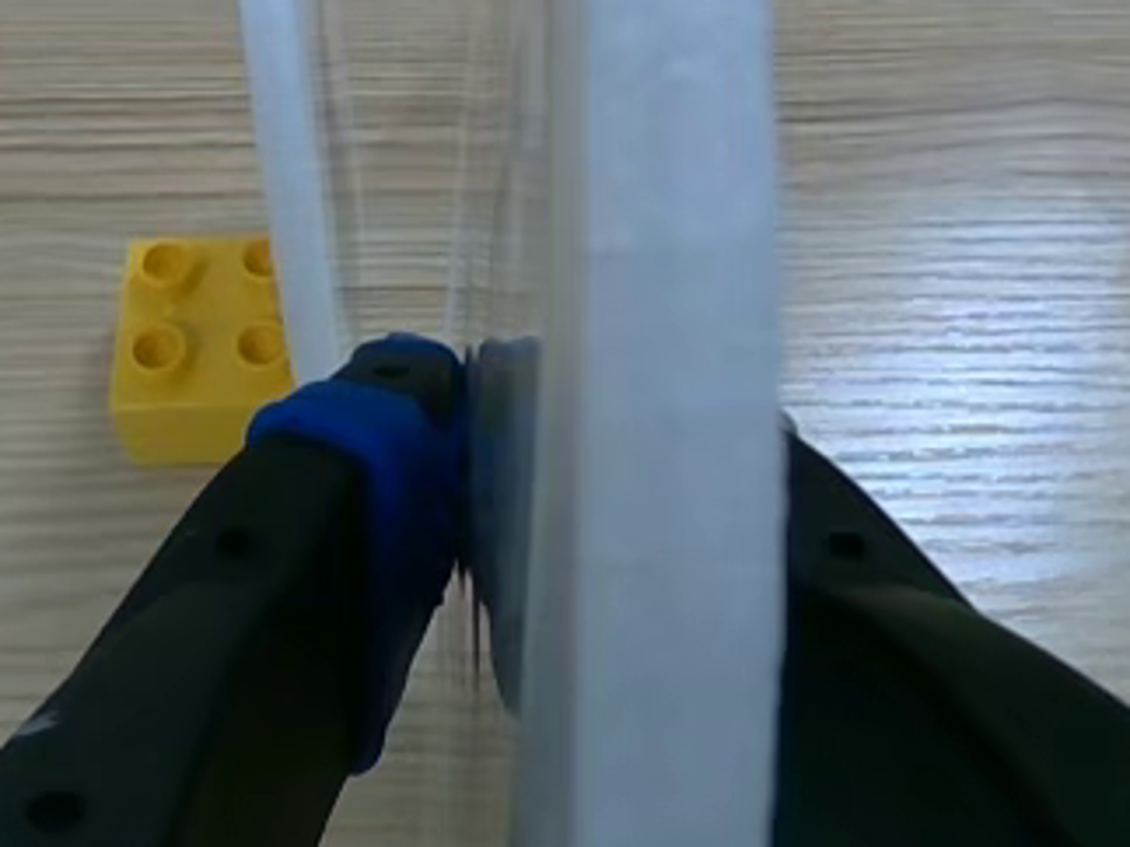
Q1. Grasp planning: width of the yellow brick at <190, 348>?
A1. 2.7 centimetres

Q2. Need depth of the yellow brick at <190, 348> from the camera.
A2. 21.6 centimetres

